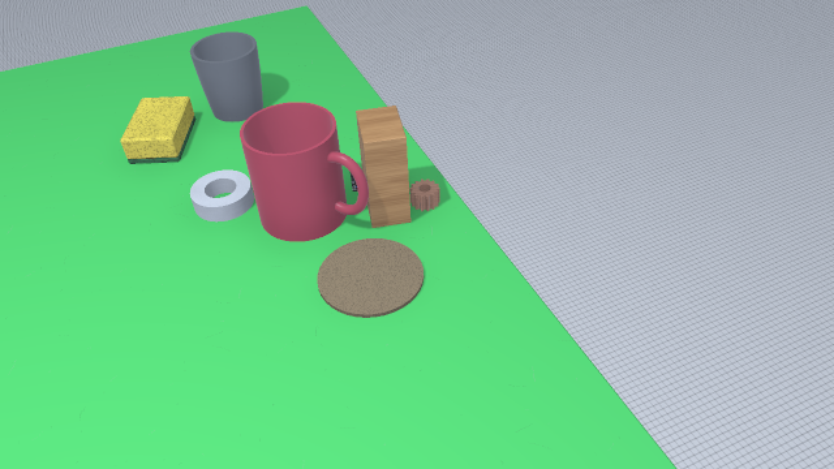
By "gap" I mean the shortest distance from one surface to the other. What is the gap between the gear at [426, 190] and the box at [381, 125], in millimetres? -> Roughly 5mm.
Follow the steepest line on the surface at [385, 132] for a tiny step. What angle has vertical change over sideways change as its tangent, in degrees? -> Roughly 1°.
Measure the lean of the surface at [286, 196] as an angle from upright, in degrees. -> Roughly 0°.
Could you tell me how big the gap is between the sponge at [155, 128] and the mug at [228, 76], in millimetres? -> Roughly 18mm.
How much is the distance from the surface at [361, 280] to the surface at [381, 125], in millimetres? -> Roughly 141mm.
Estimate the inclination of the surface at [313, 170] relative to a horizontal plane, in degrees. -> Roughly 90°.
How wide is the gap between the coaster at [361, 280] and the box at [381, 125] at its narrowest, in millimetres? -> Roughly 18mm.
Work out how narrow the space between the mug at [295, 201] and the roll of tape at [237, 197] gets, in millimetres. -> Roughly 13mm.
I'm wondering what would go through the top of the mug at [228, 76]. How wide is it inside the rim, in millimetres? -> Roughly 68mm.
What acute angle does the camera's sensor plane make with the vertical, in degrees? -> Roughly 42°.
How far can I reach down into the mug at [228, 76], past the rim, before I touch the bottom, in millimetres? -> Roughly 77mm.
